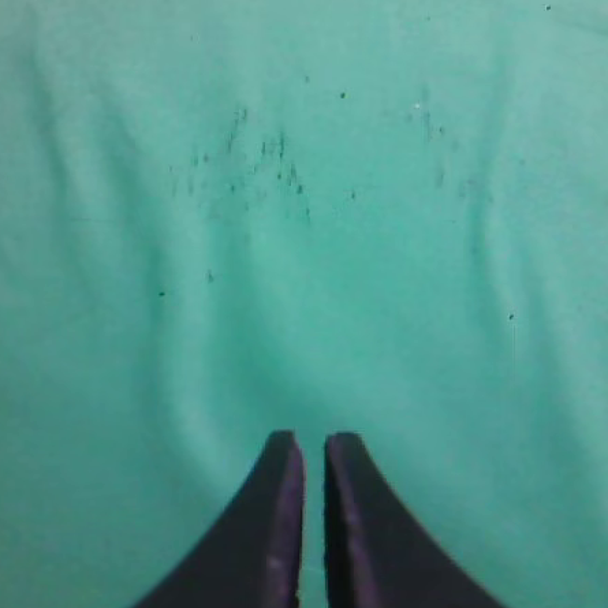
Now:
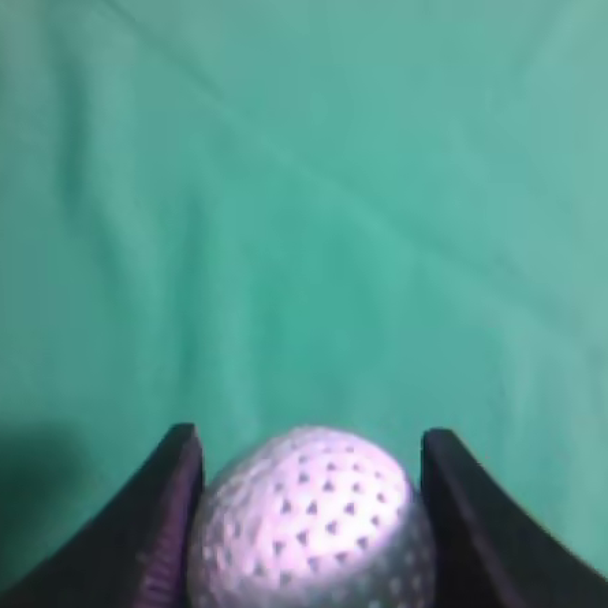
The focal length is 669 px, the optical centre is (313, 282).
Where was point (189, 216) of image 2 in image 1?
out of view
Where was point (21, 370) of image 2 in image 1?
out of view
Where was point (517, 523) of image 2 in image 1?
on the gripper
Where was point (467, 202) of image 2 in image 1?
out of view
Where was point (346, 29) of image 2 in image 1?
out of view
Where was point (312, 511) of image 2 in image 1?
out of view
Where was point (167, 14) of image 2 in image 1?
out of view
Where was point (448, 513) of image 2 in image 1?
on the gripper
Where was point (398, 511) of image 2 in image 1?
moved
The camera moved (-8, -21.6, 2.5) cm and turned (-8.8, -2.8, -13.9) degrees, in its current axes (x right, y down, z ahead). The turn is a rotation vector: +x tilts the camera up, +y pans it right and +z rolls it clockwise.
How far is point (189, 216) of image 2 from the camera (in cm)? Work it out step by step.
Same point in image 1: out of view, so can't triangulate
Depth ≈ 26.2 cm
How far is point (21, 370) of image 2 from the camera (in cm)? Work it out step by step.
Same point in image 1: out of view, so can't triangulate
Depth ≈ 26.5 cm
